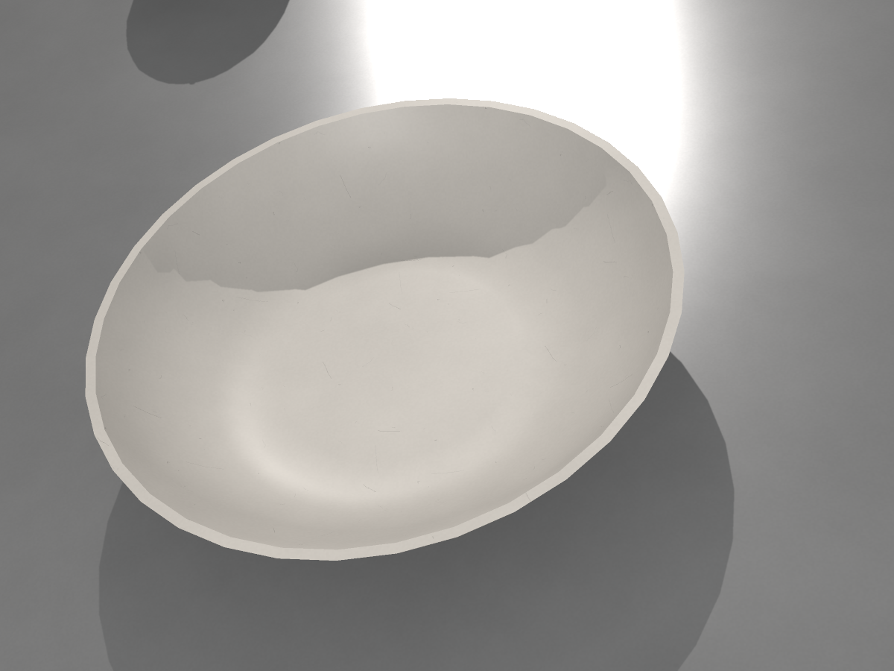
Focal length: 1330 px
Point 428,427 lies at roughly 37.0 cm from the camera.
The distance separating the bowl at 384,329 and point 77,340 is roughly 10.5 cm.
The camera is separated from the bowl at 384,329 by 39.8 cm.
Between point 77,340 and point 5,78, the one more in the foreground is point 77,340.
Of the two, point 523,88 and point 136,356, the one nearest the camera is point 136,356.
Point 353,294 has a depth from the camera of 41.0 cm.
